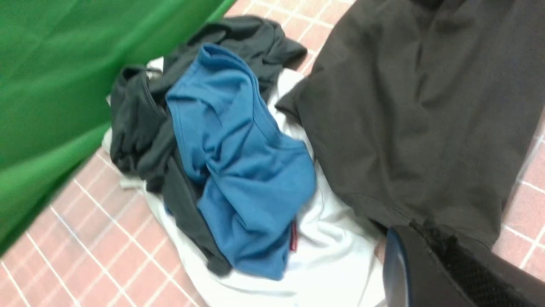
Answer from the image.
How far into the scene is pixel (270, 56), counting from the camera in cm? Digits only.
48.4
How far into the scene is pixel (315, 219), counting from the camera in cm? Digits only.
39.7
How far into the scene is pixel (293, 252), counting from the camera in cm? Digits only.
40.1
How far into the scene is pixel (384, 228), counting from the camera in cm? Digits only.
38.1
